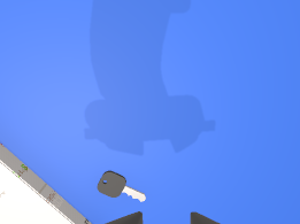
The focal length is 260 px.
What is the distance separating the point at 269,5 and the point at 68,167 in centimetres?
23.0

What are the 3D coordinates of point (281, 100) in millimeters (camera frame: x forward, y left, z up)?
(239, -129, 11)

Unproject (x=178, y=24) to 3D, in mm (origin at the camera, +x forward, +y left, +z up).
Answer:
(226, -25, 72)

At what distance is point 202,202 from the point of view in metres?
0.253

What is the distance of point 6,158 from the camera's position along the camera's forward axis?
8.88 inches

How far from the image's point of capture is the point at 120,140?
0.239m

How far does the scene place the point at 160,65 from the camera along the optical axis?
23.0cm

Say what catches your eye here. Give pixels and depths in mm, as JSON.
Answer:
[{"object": "key", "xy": [118, 186], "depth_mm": 242}]

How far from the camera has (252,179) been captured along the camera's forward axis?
25.1 cm

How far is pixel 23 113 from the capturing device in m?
0.232

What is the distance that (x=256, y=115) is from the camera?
0.241 metres

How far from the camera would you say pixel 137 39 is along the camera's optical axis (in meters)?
0.226
